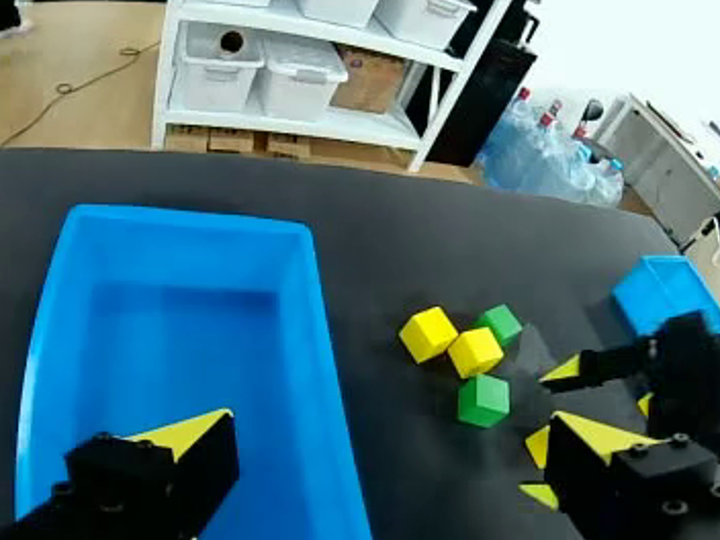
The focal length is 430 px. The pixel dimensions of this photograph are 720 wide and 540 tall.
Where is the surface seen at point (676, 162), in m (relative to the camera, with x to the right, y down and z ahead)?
(2.160, -0.736, 2.313)

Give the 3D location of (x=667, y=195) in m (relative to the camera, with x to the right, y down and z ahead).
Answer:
(2.151, -0.520, 2.433)

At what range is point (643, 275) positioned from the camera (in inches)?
18.41

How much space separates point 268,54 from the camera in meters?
1.345

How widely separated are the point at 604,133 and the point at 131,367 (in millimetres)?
3053

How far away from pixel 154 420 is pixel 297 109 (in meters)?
1.452

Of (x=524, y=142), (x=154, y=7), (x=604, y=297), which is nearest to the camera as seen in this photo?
(x=604, y=297)

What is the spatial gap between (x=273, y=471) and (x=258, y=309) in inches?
4.88

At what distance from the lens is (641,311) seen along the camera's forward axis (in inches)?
18.60

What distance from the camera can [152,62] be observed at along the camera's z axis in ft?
5.795

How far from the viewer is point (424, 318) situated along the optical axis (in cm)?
33.9

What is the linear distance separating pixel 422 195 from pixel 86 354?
388 mm

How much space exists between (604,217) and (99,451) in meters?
0.791

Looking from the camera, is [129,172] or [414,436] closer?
[414,436]

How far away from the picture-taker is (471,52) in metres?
1.443

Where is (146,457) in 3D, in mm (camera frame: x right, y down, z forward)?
(-43, 37, 72)

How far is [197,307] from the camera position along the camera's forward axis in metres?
0.304

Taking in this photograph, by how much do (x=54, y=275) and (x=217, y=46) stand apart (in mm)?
1286

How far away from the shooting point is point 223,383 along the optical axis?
27.6 centimetres

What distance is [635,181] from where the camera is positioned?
266.1cm

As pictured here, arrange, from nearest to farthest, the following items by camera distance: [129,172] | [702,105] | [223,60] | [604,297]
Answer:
[129,172], [604,297], [223,60], [702,105]

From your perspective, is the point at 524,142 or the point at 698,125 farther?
the point at 698,125
